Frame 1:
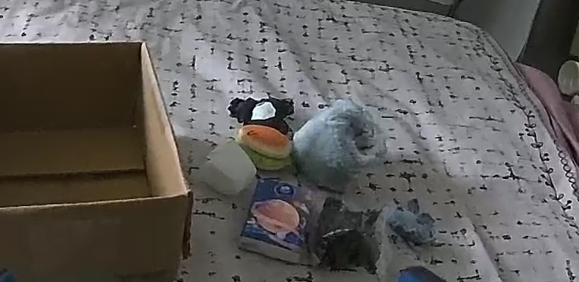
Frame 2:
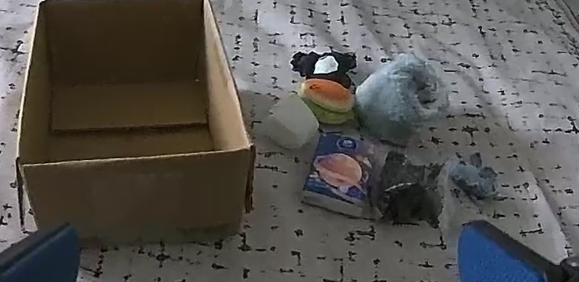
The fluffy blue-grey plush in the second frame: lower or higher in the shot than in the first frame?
higher
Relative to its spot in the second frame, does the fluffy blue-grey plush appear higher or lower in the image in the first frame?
lower
